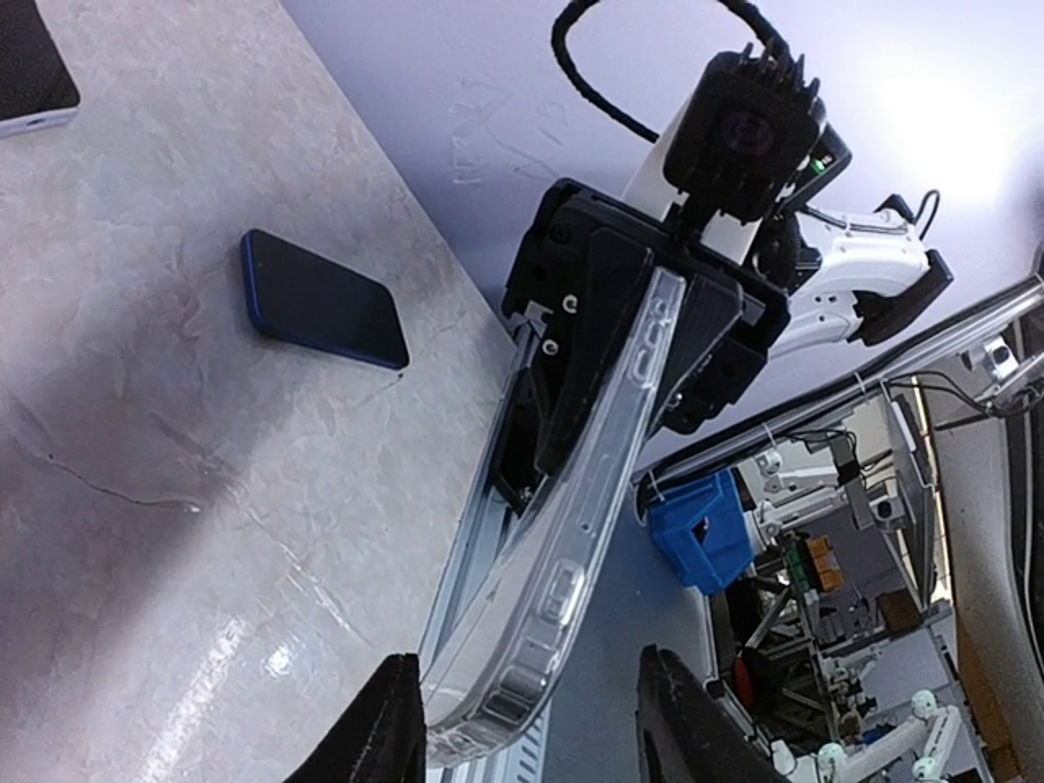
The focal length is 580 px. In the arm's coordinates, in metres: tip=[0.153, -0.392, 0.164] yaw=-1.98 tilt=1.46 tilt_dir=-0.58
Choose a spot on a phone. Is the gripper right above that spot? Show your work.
Phone: pixel (305, 300)
Going straight down, the gripper lands at: (156, 741)
Gap right in the image ≈ -0.025 m (measured in the arm's xy plane; from this camera angle, the point appears right of the landing spot)
Gap up in the image ≈ 0.253 m
Image right, in the arm's axes = (cos(yaw), sin(yaw)) = (cos(-1.98), sin(-1.98)) = (-0.398, -0.917)
Image up, in the arm's axes = (-sin(yaw), cos(yaw)) = (0.917, -0.398)
Move = gap right * image right + gap up * image up = -0.025 * (-0.398, -0.917) + 0.253 * (0.917, -0.398) = (0.242, -0.078) m
New position = tip + move = (0.153, -0.392) + (0.242, -0.078) = (0.395, -0.470) m
Distance to move = sqrt(0.242^2 + (-0.078)^2) = 0.254 m
Lined up (within 0.02 m)? 0.254 >= 0.02, so no
